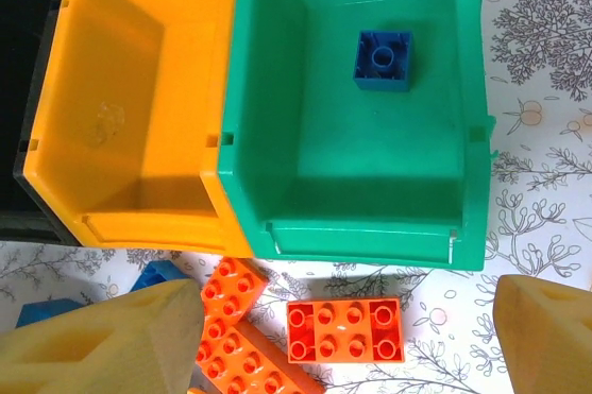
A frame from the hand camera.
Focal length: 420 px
> From where the fingers are now, what move reaches the small blue brick at (x=384, y=51)? Give all three directions. No need to be exact.
24 mm to the right, 15 mm up and 174 mm forward in the gripper frame.
> The yellow-orange bin at (x=125, y=139) is on the left or the right of the end effector?
Easy: left.
> Ignoring left-right and up-down, how far ahead of the fingers along the gripper's pointing direction is the yellow-orange bin at (x=125, y=139)? No need to be exact.
It's 188 mm.
